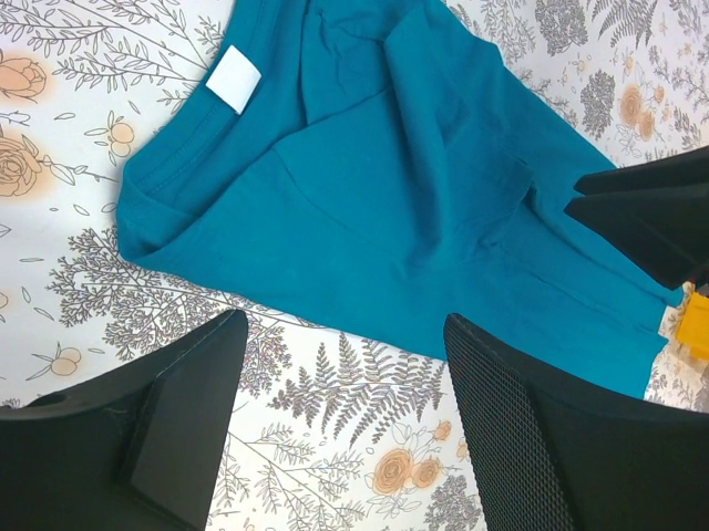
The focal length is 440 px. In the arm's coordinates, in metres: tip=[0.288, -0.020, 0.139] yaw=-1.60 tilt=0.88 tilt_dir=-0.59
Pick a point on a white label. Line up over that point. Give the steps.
White label: at (235, 77)
Going straight down, the gripper lands at: (232, 272)
Offset right in the image ≈ 0.005 m
Offset up in the image ≈ 0.104 m
Image right, in the arm's axes = (cos(yaw), sin(yaw)) = (cos(-1.60), sin(-1.60)) = (-0.029, -1.000)
Image up, in the arm's axes = (-sin(yaw), cos(yaw)) = (1.000, -0.029)
Move = offset right × image right + offset up × image up = 0.005 × (-0.029, -1.000) + 0.104 × (1.000, -0.029) = (0.104, -0.008) m
Target = tip + move = (0.288, -0.020) + (0.104, -0.008) = (0.392, -0.028) m
Distance to move = √(0.104² + (-0.008)²) = 0.104 m
Lined up before the move (within 0.02 m)? 0.104 ≥ 0.02, so no
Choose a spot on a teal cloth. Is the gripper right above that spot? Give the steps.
Teal cloth: at (384, 193)
Going straight down, the gripper lands at: (232, 272)
Offset right in the image ≈ 0.107 m
Offset up in the image ≈ 0.045 m
Image right, in the arm's axes = (cos(yaw), sin(yaw)) = (cos(-1.60), sin(-1.60)) = (-0.029, -1.000)
Image up, in the arm's axes = (-sin(yaw), cos(yaw)) = (1.000, -0.029)
Move = offset right × image right + offset up × image up = 0.107 × (-0.029, -1.000) + 0.045 × (1.000, -0.029) = (0.042, -0.108) m
Target = tip + move = (0.288, -0.020) + (0.042, -0.108) = (0.330, -0.128) m
Distance to move = √(0.042² + (-0.108)²) = 0.116 m
Lined up (within 0.02 m)? 0.116 ≥ 0.02, so no
